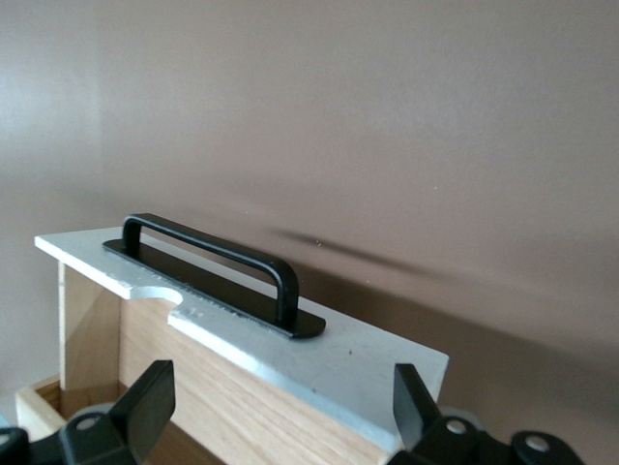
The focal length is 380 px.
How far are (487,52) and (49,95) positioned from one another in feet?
2.366

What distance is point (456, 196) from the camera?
289 millimetres

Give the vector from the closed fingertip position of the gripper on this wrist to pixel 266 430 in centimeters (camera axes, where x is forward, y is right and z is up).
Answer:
(11.0, -2.3, -8.5)

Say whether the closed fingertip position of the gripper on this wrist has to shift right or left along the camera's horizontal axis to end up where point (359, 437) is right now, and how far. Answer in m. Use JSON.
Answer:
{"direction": "right", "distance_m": 0.040}

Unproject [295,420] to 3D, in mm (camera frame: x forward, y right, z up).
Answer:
(255, -11, -128)

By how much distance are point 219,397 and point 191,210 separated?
0.834 feet

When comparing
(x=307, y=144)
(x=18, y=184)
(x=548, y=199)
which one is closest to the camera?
(x=548, y=199)

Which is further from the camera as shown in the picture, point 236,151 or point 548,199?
point 236,151

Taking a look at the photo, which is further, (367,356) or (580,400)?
(580,400)

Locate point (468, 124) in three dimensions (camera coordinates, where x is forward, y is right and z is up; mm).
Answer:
(278, 117, 82)

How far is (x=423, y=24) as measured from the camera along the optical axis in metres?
0.288

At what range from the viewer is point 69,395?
368 millimetres

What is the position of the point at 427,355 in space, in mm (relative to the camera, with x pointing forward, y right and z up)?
(208, 65, -68)

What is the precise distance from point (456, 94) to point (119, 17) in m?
0.484

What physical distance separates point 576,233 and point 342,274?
19.0cm

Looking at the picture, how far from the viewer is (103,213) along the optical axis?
61.0 cm

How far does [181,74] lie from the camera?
0.456 m

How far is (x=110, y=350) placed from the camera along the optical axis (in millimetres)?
386

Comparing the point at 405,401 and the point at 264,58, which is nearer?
the point at 405,401

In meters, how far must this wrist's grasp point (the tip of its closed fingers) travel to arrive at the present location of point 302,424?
0.112

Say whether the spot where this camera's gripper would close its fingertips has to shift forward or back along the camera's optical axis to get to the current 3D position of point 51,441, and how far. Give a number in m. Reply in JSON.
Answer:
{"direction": "back", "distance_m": 0.059}

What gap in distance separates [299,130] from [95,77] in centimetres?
40.2

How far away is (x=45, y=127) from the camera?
687 mm

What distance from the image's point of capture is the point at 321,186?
36.0 cm

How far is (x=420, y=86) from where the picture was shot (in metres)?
0.295

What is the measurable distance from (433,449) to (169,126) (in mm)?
484

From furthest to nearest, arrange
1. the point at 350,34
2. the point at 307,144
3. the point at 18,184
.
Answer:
the point at 18,184 → the point at 307,144 → the point at 350,34
